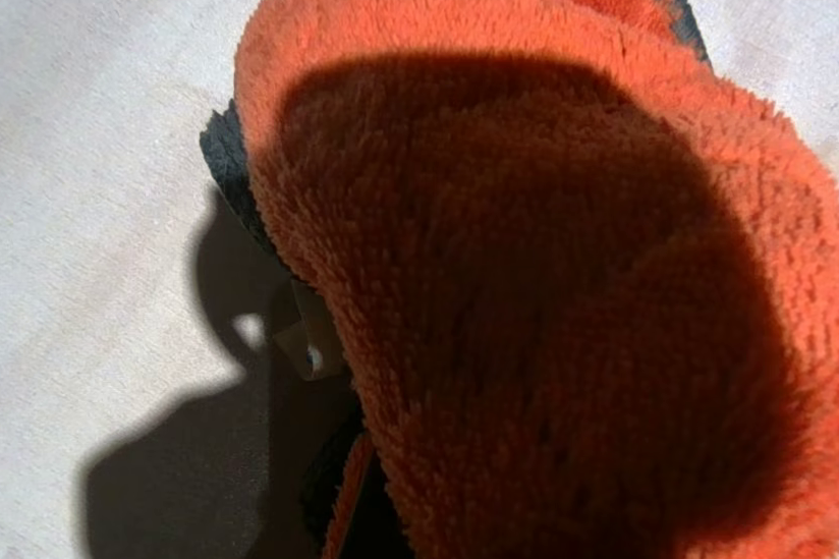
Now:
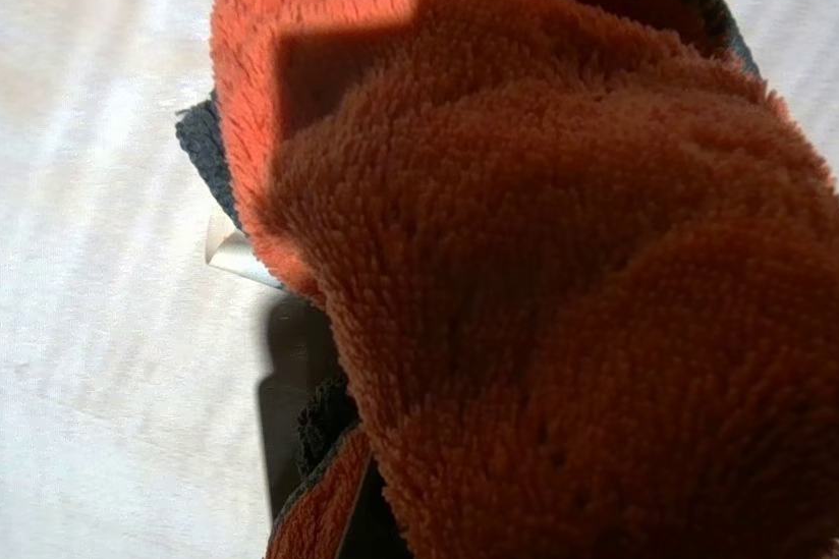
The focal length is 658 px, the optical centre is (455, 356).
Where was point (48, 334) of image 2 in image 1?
out of view
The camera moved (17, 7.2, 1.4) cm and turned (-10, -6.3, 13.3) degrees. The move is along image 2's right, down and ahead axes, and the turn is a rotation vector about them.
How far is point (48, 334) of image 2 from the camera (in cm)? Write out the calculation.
Match in image 1: out of view, so can't triangulate
Depth by eye ≈ 13.5 cm
